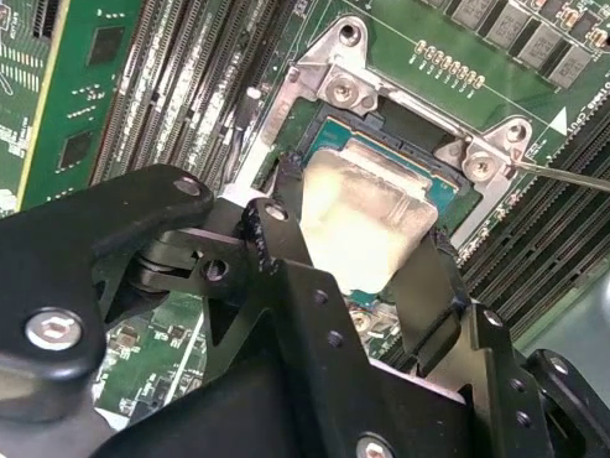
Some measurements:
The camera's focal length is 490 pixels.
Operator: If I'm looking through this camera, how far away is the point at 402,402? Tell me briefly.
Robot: Around 8.2 cm.
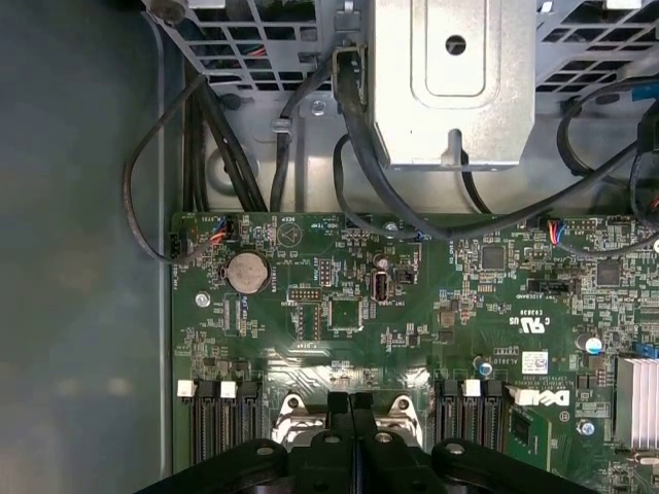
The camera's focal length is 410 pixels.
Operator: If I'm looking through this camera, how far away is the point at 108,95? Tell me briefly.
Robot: Around 15.2 cm.
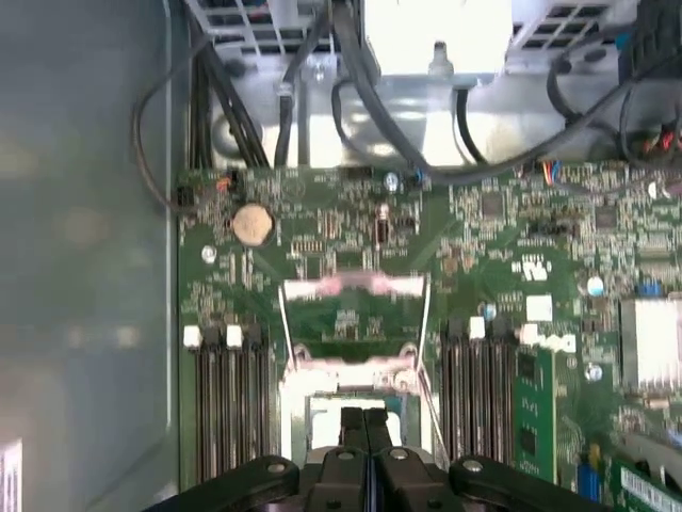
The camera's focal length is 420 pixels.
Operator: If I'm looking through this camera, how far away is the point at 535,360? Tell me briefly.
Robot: Around 19.0 cm.
